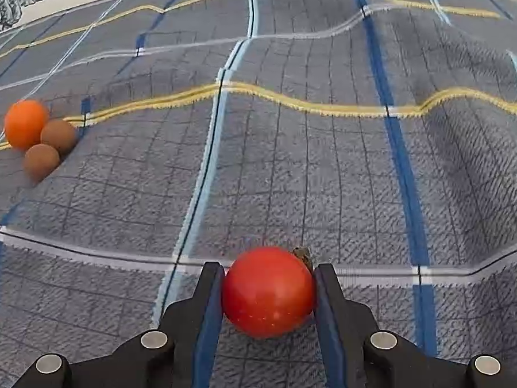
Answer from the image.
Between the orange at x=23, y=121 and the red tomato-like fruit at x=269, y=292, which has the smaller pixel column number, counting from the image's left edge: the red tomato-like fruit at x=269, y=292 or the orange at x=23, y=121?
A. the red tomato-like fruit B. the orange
B
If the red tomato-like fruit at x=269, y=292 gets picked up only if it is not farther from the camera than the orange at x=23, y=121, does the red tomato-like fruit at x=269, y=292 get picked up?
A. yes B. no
A
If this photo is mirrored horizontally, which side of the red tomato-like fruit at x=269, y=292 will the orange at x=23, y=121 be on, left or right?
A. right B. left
A
